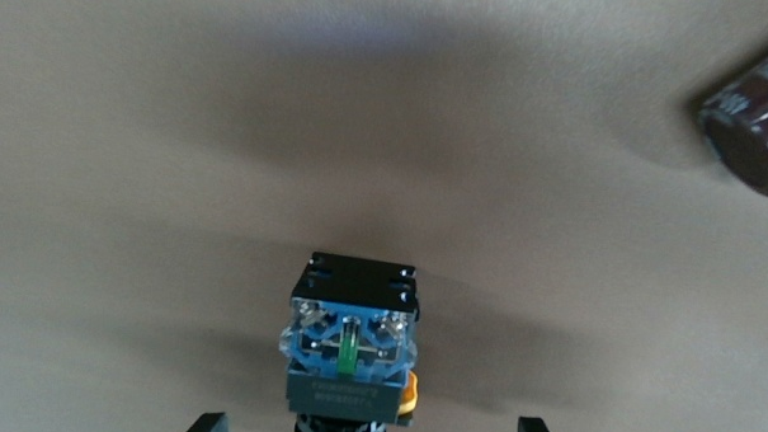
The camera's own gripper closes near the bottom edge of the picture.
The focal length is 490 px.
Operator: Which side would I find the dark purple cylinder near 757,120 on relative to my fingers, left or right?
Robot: right
